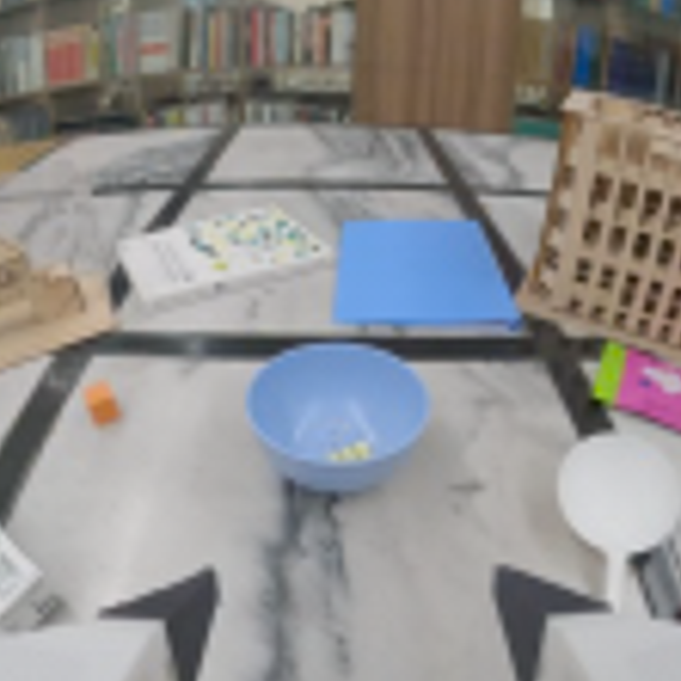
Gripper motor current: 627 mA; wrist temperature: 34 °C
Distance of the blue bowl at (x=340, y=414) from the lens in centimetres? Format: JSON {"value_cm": 50.1}
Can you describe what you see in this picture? A blue bowl with small yellow bits inside sits on a marble-patterned surface between the open gripper jaws, surrounded by items such as a blue square object, a white book-like item, an orange cube and a wooden model building, with bookshelves behind.
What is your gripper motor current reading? 627 mA
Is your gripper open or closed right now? It is open.
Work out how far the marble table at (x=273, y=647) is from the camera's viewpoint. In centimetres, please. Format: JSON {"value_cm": 31.8}
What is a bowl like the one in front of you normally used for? It is normally used for holding or serving food.
